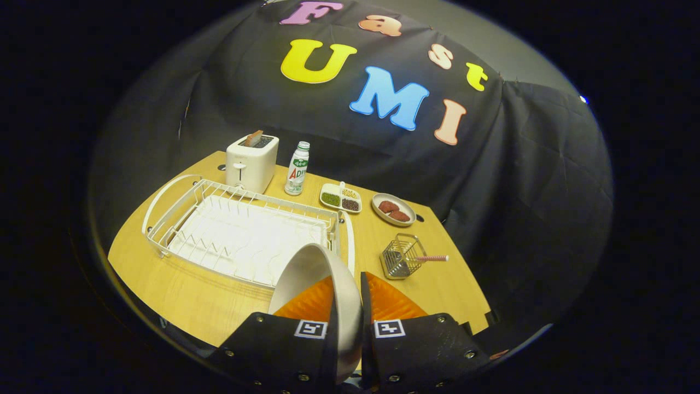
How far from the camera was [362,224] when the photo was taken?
0.568m

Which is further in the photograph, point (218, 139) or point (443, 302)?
point (218, 139)

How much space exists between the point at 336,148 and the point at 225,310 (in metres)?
0.813

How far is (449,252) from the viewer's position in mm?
573

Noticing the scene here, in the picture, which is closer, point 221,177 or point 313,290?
point 313,290

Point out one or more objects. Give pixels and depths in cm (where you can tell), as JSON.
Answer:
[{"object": "divided snack tray", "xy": [340, 198], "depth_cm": 64.1}, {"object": "bottle", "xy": [298, 168], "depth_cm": 51.0}, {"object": "white toaster", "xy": [251, 163], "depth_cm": 40.2}, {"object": "pale plate", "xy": [311, 273]}, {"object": "wooden table", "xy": [180, 295]}, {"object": "white wire dish rack", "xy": [240, 235]}]

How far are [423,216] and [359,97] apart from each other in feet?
2.275

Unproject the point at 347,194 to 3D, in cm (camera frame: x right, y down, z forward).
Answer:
(-2.7, -4.2, 68.1)

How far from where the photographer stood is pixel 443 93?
0.728 meters

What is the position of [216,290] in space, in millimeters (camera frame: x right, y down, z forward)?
(-252, 180, 213)

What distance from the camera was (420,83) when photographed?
2.247 ft

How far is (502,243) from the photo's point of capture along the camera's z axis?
2.302 feet

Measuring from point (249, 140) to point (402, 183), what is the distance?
31.72 inches

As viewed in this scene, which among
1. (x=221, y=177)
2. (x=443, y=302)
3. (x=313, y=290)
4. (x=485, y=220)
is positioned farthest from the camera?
(x=485, y=220)

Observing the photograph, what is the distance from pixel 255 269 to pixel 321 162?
2.156ft

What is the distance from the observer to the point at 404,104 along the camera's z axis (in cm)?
74.4

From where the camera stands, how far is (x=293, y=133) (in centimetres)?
72.0

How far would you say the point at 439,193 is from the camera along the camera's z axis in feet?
3.514
